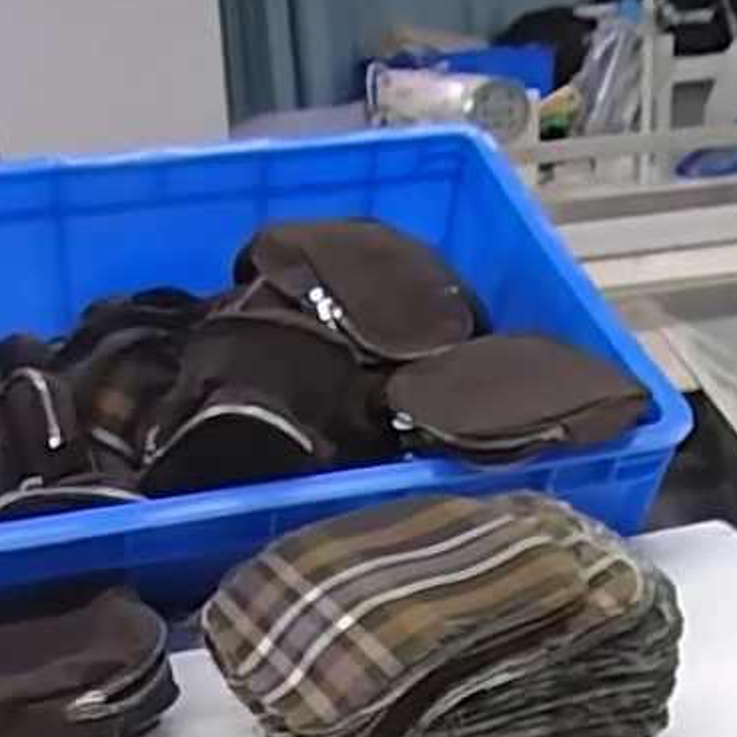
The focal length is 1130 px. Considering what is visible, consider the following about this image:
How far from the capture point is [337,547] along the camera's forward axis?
1.600 feet

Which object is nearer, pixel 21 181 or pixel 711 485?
pixel 21 181

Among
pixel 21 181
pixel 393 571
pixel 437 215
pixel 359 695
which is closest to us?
pixel 359 695

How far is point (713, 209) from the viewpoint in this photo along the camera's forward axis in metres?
1.188

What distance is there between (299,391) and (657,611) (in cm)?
27.6

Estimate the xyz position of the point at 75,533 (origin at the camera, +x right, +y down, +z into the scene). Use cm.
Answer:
(-15.1, 8.5, 57.0)

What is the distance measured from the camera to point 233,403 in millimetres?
597

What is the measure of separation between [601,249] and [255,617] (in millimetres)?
783

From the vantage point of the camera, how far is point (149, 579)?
0.605 metres

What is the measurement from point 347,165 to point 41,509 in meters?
0.415

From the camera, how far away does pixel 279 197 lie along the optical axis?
35.16 inches

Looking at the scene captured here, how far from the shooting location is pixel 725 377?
1.032 metres

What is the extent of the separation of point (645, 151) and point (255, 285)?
1.370 m

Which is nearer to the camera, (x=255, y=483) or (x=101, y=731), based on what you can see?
(x=101, y=731)

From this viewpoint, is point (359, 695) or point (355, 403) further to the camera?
point (355, 403)

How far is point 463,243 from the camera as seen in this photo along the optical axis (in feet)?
3.126

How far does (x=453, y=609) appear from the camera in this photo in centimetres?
42.9

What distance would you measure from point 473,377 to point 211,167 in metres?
0.286

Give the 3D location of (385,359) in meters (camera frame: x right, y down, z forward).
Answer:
(0.010, -0.005, 0.694)

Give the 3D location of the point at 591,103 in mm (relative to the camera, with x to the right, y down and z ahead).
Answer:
(443, -527, 2304)

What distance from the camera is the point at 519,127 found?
2.165 m

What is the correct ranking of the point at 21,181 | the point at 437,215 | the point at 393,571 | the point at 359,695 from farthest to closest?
the point at 437,215
the point at 21,181
the point at 393,571
the point at 359,695

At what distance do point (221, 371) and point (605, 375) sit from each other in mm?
226
